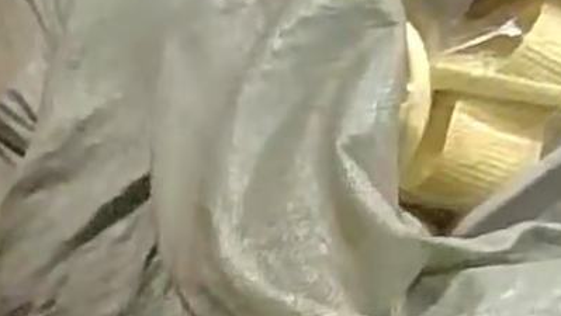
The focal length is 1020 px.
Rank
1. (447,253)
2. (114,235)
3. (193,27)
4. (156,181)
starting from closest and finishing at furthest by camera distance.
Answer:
(447,253), (156,181), (193,27), (114,235)

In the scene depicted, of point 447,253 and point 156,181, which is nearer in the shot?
point 447,253

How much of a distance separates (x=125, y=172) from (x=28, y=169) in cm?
9.5

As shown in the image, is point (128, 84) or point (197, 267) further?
point (128, 84)

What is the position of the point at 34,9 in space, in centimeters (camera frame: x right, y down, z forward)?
(-23.9, -14.5, 101.5)

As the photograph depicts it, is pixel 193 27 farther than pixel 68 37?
No

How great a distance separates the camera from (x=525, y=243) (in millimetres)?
581

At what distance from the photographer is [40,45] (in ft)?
3.316

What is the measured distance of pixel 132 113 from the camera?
895mm

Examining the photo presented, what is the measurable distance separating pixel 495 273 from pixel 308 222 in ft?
0.383

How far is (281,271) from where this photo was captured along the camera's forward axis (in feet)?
1.879

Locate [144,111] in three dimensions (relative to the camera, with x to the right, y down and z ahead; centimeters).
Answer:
(-11.7, -4.0, 89.0)

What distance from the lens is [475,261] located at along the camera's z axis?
0.553m

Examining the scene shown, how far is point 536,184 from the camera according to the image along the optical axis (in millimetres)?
754

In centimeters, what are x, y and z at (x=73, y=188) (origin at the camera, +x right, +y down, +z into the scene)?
(-17.9, 2.7, 90.2)

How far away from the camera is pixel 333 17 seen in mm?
649

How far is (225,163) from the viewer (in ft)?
1.992

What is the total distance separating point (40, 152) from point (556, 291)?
1.737 ft

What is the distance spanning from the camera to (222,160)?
61.4cm

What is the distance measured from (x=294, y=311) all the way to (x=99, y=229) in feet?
1.327

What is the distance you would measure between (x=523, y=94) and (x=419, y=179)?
11.0 centimetres

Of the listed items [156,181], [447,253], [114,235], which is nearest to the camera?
[447,253]
